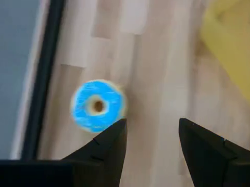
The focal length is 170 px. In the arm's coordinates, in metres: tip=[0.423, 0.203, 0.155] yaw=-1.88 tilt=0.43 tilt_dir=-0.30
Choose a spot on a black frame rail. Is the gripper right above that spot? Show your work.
Black frame rail: at (41, 78)
Spot straight below the gripper: (146, 114)
Gap right in the image: about -0.165 m
Gap up in the image: about 0.059 m
Image right, in the arm's axes = (cos(yaw), sin(yaw)) = (cos(-1.88), sin(-1.88)) = (-0.304, -0.953)
Image up, in the arm's axes = (-sin(yaw), cos(yaw)) = (0.953, -0.304)
Move = gap right * image right + gap up * image up = -0.165 * (-0.304, -0.953) + 0.059 * (0.953, -0.304) = (0.106, 0.139) m
Goal = tip + move = (0.423, 0.203) + (0.106, 0.139) = (0.529, 0.342) m
Length of the move = sqrt(0.106^2 + 0.139^2) = 0.175 m
Lined up (within 0.02 m)? 0.175 >= 0.02, so no
